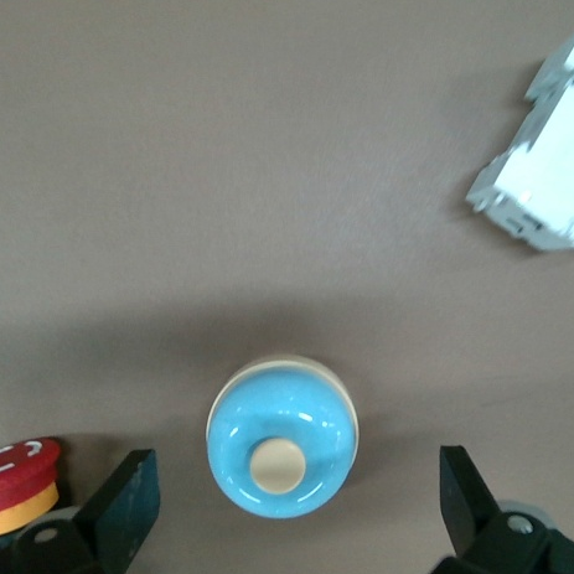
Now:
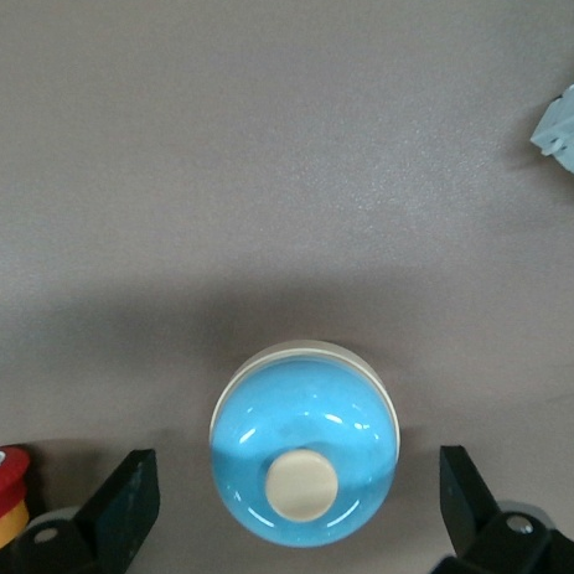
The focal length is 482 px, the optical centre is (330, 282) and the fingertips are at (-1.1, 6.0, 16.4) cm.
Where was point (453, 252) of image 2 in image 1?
[404, 285]
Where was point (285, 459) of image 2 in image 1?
[265, 447]
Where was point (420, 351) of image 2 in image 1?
[378, 364]
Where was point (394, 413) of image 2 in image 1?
[354, 413]
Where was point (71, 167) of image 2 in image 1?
[98, 213]
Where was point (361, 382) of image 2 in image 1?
[327, 389]
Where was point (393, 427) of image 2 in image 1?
[353, 423]
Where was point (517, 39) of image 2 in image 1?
[456, 118]
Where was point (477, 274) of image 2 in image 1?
[424, 303]
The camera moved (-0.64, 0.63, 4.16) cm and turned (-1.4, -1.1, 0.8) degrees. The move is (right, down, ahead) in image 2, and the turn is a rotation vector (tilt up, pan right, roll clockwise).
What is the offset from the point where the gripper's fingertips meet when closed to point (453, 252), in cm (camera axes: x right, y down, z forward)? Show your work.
In image 1: (404, 285)
Lens distortion: small
Without the rotation = (404, 285) rotated by (1.4, 1.1, -0.8) degrees = (413, 272)
Shift in x = 413 - 453 = -40 px
Pixels from centre = 413 - 330 = 83 px
Depth = (focal length * move right - pixels from centre * move ahead) / shift = (482 * (-0.64) - 83 * 4.16) / (-40) = (-308.48 - 345.28) / (-40) = -653.76 / (-40) = 16.3 cm
Right of the camera = (x - centre x) * depth / focal length = (453 - 330) * 16.3 / 482 = 4.2 cm
Down from the camera = (y - centre y) * depth / focal length = (252 - 282) * 16.3 / 482 = -1.0 cm
Offset = (right, down, depth) - fingertips = (4.2, -1.0, 16.3) - (-1.1, 6.0, 16.4) = (5.3, -7.0, -0.1) cm
Between the fingers? no
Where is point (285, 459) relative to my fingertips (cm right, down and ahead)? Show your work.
In image 1: (265, 447)
Lens distortion: small
Without the rotation = (265, 447) rotated by (1.4, 1.1, -0.8) degrees = (277, 434)
Shift in y = 434 - 459 = -25 px
Pixels from centre = 434 - 282 = 152 px
Depth = (focal length * move down - pixels from centre * move ahead) / shift = (482 * 0.63 - 152 * 4.16) / (-25) = (303.66 - 632.32) / (-25) = -328.66 / (-25) = 13.1 cm
Right of the camera = (x - centre x) * depth / focal length = (285 - 330) * 13.1 / 482 = -1.2 cm
Down from the camera = (y - centre y) * depth / focal length = (459 - 282) * 13.1 / 482 = 4.8 cm
Offset = (right, down, depth) - fingertips = (-1.2, 4.8, 13.1) - (-1.1, 6.0, 16.4) = (-0.1, -1.2, -3.3) cm
Between the fingers? maybe
